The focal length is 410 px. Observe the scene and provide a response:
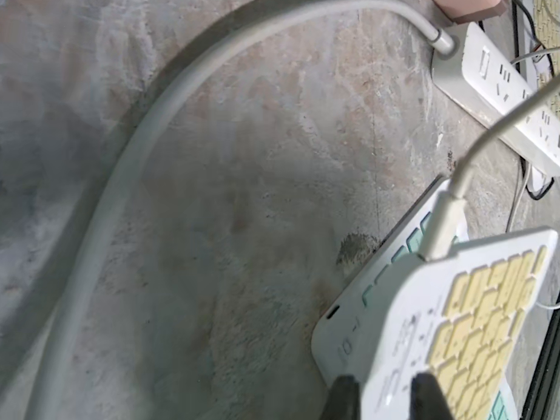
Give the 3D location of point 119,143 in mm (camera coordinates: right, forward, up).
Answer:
(-50, 149, 21)

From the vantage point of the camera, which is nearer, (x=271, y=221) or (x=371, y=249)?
(x=271, y=221)

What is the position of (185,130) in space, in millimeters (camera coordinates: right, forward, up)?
(-32, 161, 28)

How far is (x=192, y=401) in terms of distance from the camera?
0.560 feet

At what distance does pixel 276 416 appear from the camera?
0.19 meters

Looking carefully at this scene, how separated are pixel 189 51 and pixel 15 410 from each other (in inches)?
4.46

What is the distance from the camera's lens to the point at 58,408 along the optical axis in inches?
5.78

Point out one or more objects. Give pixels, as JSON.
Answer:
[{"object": "thin charging cable", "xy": [553, 87]}, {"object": "white plug", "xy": [443, 220]}]

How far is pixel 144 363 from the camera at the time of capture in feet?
0.52

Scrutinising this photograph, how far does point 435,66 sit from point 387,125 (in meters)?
0.06

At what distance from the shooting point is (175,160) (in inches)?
6.29

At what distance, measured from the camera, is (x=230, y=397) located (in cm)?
18.0

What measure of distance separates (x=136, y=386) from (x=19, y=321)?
1.61 inches

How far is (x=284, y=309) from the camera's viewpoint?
0.634ft

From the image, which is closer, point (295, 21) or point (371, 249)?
point (295, 21)

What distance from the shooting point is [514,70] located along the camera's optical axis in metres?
0.27

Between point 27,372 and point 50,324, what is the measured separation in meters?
0.01

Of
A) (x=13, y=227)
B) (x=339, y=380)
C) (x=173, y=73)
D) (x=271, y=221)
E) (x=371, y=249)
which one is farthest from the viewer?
(x=371, y=249)
